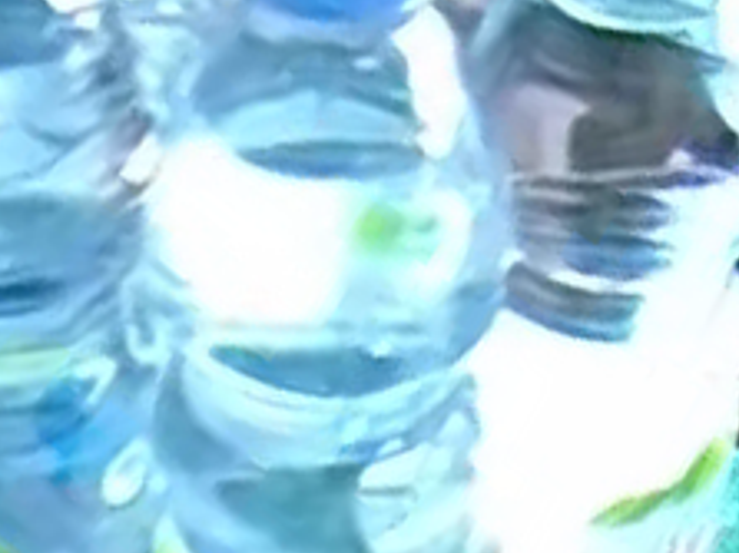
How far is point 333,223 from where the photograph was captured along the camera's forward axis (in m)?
0.408

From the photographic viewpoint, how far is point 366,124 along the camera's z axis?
400 mm

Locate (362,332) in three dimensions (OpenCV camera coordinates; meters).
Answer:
(-0.001, 0.010, 0.410)

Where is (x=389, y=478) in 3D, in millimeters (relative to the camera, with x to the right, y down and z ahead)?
(4, 38, 416)

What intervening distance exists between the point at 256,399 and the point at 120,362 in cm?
3.2

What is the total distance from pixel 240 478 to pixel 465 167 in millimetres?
73

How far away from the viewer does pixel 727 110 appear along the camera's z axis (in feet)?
1.407

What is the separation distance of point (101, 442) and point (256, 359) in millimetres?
43

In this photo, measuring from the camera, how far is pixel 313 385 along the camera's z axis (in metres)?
0.417

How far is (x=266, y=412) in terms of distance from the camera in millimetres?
414

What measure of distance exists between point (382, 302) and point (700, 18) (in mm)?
82

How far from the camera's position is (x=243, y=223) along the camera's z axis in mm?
408

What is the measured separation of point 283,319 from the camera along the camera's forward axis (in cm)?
41.5

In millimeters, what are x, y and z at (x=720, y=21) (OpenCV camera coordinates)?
(67, -49, 420)

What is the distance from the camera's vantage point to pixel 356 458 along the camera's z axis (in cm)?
41.2

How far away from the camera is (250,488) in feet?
1.377
